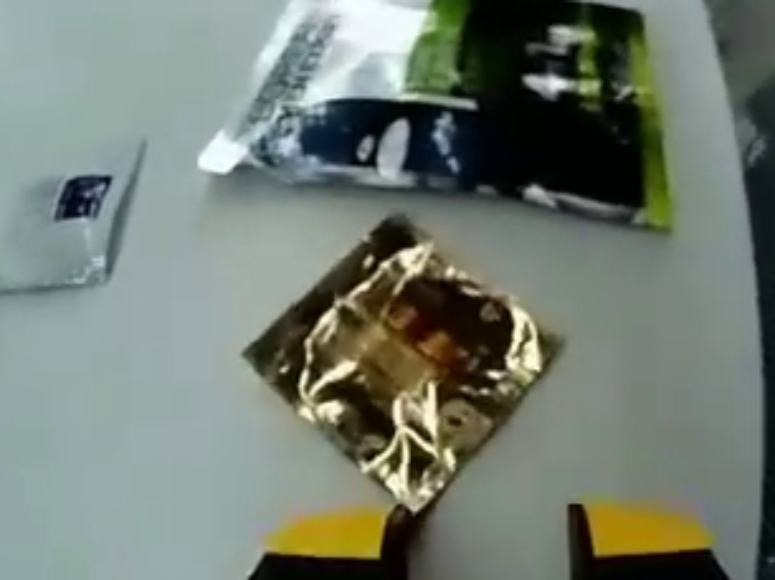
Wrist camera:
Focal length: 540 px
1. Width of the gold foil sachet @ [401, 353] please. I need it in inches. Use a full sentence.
From the image, the width of the gold foil sachet @ [401, 353] is estimated at 2.5 inches.
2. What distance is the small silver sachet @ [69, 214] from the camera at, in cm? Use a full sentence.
From where the picture was taken, the small silver sachet @ [69, 214] is about 15.8 centimeters away.
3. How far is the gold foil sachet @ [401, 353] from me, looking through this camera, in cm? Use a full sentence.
From the viewpoint of this photo, the gold foil sachet @ [401, 353] is 14.2 centimeters away.
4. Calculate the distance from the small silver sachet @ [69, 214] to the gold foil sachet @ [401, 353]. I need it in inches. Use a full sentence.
In the real scene, the small silver sachet @ [69, 214] and the gold foil sachet @ [401, 353] are separated by 5.4 inches, point to point.
